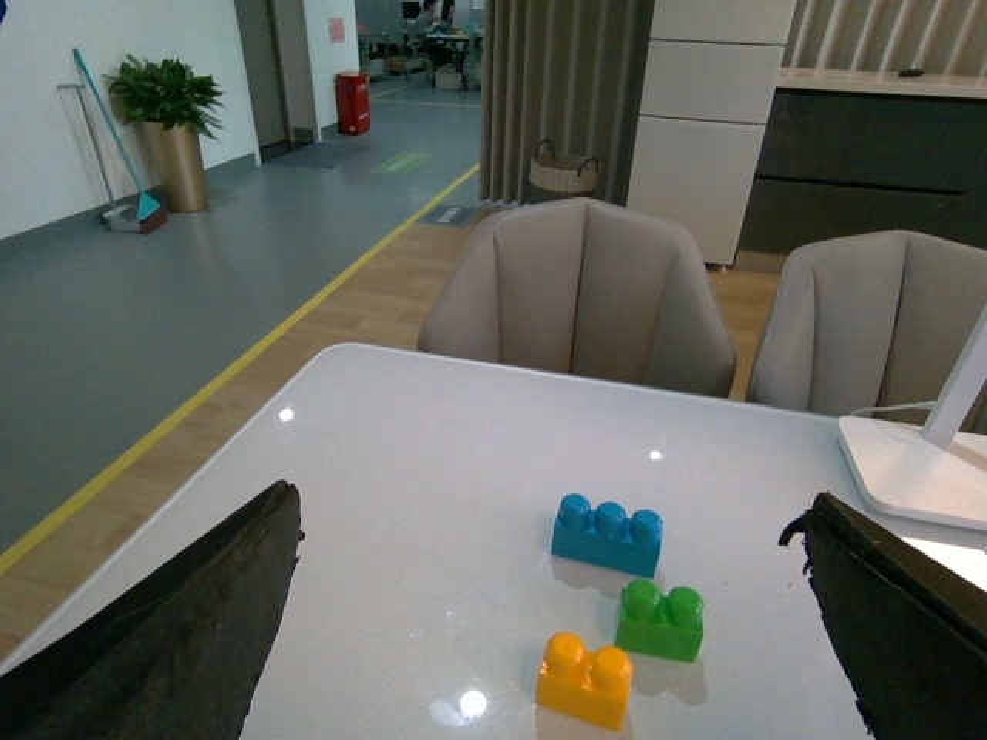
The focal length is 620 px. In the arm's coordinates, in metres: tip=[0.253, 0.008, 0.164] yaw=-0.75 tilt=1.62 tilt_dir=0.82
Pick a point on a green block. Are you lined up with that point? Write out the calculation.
Green block: at (659, 625)
Spot straight below the gripper: below the picture
Error right in the picture ≈ 0.128 m
Error up in the picture ≈ 0.246 m
Picture right, in the arm's axes = (cos(yaw), sin(yaw)) = (cos(-0.75), sin(-0.75)) = (0.732, -0.682)
Picture up, in the arm's axes = (-sin(yaw), cos(yaw)) = (0.682, 0.732)
Move = error right · picture right + error up · picture up = 0.128 · (0.732, -0.682) + 0.246 · (0.682, 0.732) = (0.261, 0.093) m
Target = tip + move = (0.253, 0.008) + (0.261, 0.093) = (0.514, 0.101) m
Distance to move = √(0.261² + 0.093²) = 0.277 m
Lined up (within 0.02 m)? 0.277 ≥ 0.02, so no
